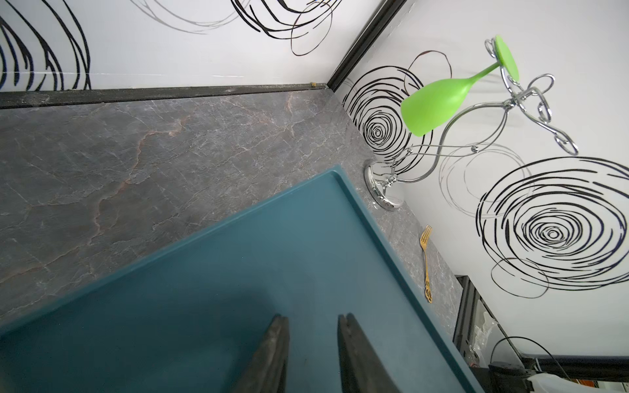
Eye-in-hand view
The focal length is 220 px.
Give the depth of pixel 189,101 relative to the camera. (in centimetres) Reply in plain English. Depth: 38.2 centimeters.
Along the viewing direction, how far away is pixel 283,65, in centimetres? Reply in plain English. It's roughly 54.1 centimeters from the lens.
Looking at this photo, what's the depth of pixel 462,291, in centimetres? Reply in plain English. About 64.6 centimeters.
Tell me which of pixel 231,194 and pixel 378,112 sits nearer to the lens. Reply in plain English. I'd say pixel 231,194.
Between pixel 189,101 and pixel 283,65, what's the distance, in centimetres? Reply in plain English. They're about 26.3 centimeters apart.
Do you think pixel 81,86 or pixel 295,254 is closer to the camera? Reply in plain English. Pixel 295,254 is nearer the lens.
